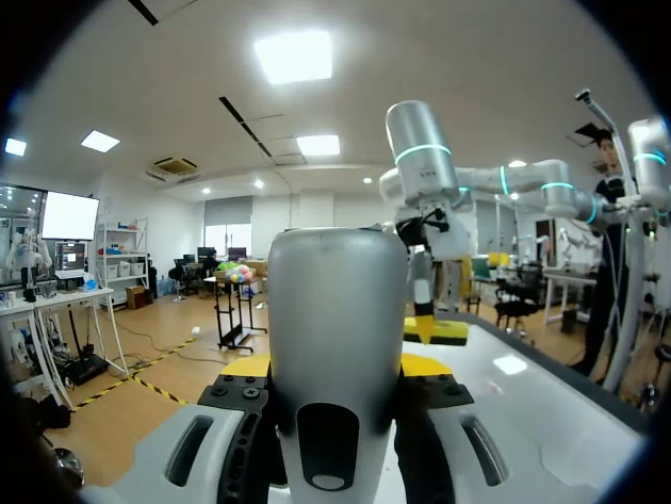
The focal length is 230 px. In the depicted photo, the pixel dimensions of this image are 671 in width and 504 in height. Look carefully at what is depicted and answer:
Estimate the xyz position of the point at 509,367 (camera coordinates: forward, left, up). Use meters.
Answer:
(0.327, -0.372, -0.244)

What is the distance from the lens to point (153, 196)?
3733mm

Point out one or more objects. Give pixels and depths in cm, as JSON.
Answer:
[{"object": "probe", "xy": [337, 336], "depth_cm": 6.6}]

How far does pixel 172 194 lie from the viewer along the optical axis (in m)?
4.259

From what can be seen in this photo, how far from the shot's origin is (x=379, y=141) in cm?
305.2

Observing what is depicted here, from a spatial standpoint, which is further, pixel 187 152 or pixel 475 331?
pixel 187 152

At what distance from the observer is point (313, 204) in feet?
16.252

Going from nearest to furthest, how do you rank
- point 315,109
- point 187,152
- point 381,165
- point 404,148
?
1. point 404,148
2. point 315,109
3. point 187,152
4. point 381,165

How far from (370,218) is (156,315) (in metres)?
4.611

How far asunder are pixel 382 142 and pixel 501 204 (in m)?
3.195

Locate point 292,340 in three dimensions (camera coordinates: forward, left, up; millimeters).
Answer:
(69, 14, -29)

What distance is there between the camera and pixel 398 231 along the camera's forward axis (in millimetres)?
345

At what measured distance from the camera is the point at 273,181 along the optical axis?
4.488 metres

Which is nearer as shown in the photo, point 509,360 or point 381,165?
point 509,360

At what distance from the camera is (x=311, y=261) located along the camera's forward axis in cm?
6.8

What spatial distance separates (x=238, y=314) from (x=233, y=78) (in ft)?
9.984

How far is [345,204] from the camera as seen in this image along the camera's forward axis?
16.170 ft

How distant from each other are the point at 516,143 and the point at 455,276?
7.926 feet
